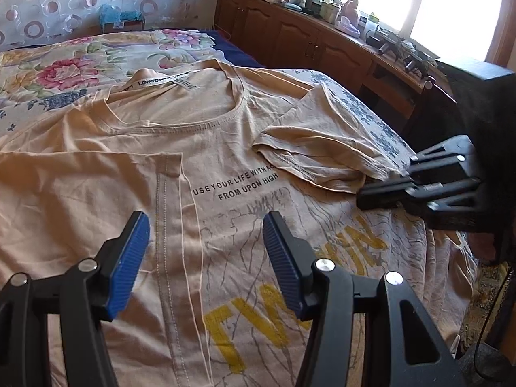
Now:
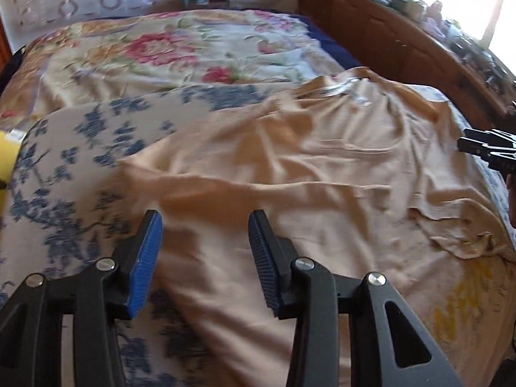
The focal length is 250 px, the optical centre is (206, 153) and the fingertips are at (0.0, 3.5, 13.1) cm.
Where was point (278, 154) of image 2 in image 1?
[77, 137]
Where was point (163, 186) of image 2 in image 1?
out of view
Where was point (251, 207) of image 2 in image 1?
[32, 172]
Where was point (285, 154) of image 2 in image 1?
[85, 137]
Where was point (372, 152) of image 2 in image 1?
[175, 127]
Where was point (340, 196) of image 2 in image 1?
[115, 163]
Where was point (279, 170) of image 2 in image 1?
[71, 148]
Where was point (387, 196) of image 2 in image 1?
[178, 162]
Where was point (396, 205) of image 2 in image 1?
[202, 173]
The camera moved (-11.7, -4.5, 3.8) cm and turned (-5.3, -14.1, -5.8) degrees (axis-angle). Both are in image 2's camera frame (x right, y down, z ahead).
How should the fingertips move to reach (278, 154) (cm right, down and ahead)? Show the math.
Same point in image 1: (77, 137)
Lens distortion: too large to triangulate
Estimated depth ~ 18.2 cm
Right of the camera ~ 5.4 cm
Down from the camera ~ 0.1 cm
From the fingertips = (right, down, depth) - fingertips = (5.4, 0.1, 18.2) - (0.0, 3.5, 13.1) = (5.4, -3.4, 5.1) cm
Is that point where the fingertips would close? no
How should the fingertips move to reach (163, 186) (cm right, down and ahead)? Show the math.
Same point in image 1: out of view, so can't triangulate
Estimated depth ~ 14.8 cm
Right of the camera = (x - centre x) * depth / focal length = (163 - 206) * 14.8 / 250 = -2.5 cm
Down from the camera = (y - centre y) * depth / focal length = (186 - 153) * 14.8 / 250 = 2.0 cm
From the fingertips = (right, down, depth) - fingertips = (-2.5, 2.0, 14.8) - (0.0, 3.5, 13.1) = (-2.5, -1.5, 1.7) cm
Is that point where the fingertips would close? no
